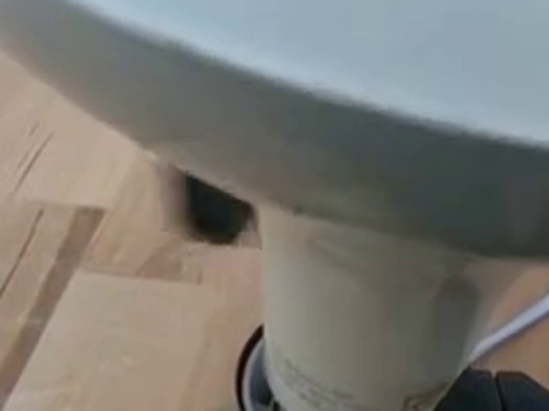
camera depth of the surface at (3,221) - 279 millimetres
camera depth of the surface at (67,331) - 240 millimetres
camera depth of the surface at (150,340) - 236 millimetres
camera depth of the surface at (256,297) - 249 millimetres
